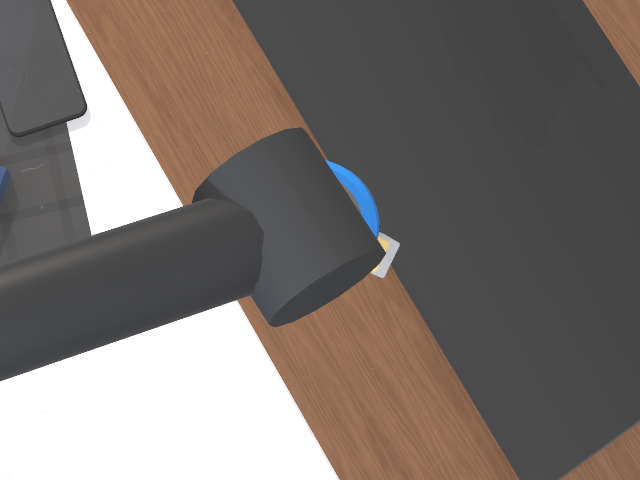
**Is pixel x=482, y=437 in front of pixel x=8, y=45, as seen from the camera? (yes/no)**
no

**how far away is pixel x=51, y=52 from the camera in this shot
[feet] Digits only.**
4.7

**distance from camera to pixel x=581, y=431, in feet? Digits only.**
5.2

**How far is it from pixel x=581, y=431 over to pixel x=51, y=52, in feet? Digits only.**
2.1

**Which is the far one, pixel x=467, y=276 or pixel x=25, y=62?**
pixel x=467, y=276

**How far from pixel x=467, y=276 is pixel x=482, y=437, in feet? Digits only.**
1.3

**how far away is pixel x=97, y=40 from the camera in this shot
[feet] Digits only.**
7.1

